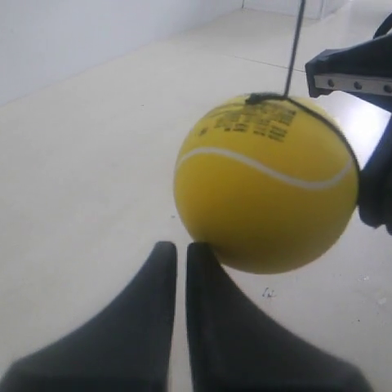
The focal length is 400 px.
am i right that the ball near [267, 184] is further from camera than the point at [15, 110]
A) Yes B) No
B

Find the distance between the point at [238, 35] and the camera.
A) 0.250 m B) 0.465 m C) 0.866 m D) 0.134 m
C

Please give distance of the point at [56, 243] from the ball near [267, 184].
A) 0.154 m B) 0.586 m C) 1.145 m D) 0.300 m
D

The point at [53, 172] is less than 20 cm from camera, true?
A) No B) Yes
A

